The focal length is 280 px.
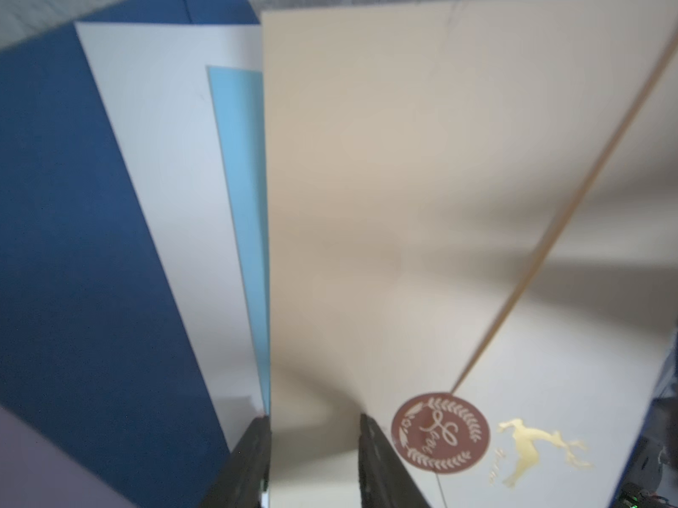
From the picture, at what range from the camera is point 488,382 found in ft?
0.33

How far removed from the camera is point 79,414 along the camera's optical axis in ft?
0.21

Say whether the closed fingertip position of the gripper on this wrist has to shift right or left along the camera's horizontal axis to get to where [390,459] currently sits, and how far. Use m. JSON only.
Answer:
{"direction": "right", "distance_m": 0.021}

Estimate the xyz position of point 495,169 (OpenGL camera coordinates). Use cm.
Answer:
(3.9, 2.0, -7.6)

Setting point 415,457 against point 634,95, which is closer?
point 634,95

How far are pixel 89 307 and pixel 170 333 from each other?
2.0 cm

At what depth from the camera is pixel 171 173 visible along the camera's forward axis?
73mm

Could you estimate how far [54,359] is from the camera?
0.06 metres

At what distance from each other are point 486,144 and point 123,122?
0.294ft

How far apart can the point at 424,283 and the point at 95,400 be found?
0.09 metres

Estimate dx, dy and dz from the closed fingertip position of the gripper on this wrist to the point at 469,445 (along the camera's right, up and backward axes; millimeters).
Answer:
(55, -12, -12)

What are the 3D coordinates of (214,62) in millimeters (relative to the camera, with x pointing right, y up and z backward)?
(-33, 47, -74)

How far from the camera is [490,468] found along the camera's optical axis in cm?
10.8

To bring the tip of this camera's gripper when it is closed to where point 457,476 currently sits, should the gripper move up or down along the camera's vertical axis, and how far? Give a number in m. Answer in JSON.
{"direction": "down", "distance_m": 0.025}

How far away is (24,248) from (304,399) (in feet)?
0.28

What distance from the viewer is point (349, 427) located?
0.10m

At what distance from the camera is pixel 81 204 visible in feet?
0.21

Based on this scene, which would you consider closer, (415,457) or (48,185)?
(48,185)

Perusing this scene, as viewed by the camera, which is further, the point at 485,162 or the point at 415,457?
the point at 415,457

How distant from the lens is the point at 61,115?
0.198 ft

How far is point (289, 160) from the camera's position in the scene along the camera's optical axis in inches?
3.02

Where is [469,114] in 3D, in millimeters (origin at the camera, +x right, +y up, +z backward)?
(31, 31, -73)

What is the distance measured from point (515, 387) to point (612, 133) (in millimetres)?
73

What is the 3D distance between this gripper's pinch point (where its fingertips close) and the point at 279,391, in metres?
0.02

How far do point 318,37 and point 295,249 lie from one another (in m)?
0.05
